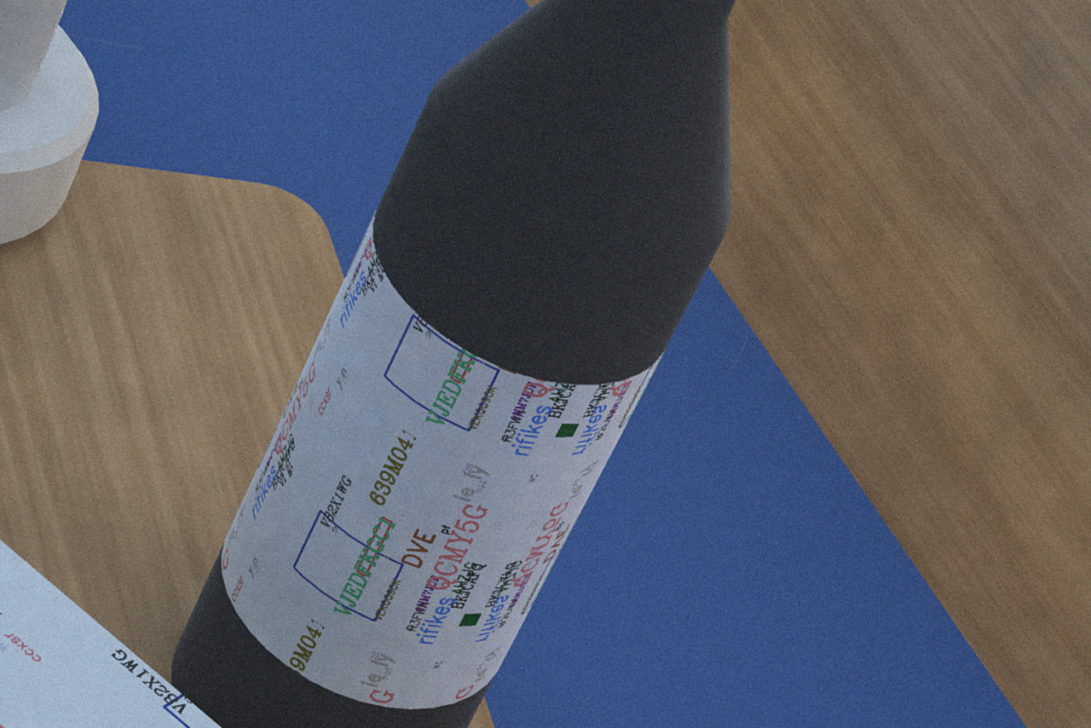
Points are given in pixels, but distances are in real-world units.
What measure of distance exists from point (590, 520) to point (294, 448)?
191mm

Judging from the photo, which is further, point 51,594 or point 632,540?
point 632,540

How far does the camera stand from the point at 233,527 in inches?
43.77

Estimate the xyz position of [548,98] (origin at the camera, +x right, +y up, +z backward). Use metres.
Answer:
(0.001, 0.060, -1.005)

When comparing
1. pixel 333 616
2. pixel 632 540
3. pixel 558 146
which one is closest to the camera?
pixel 558 146

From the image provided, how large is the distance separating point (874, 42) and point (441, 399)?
44.1 cm

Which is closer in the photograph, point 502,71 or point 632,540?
point 502,71

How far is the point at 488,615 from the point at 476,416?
2.67 inches

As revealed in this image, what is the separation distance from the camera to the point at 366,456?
1057mm

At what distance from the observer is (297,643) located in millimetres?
1090

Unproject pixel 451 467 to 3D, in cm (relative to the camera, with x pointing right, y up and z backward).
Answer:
(-2.2, -2.4, -104.9)

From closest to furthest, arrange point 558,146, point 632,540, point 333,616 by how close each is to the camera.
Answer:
point 558,146
point 333,616
point 632,540

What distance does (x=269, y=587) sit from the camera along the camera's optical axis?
1.091 meters

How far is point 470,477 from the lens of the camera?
1.051m

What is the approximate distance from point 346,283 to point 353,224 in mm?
254

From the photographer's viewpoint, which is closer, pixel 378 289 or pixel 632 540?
pixel 378 289

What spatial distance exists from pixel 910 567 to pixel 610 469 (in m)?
0.093

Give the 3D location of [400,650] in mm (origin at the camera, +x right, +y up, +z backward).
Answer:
(-35, -69, -1085)

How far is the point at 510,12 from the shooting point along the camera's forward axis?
56.41 inches

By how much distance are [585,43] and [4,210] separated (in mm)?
275

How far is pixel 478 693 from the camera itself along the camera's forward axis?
1.117 m

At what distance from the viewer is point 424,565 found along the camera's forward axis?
3.503 feet

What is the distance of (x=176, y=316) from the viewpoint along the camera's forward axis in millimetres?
1247
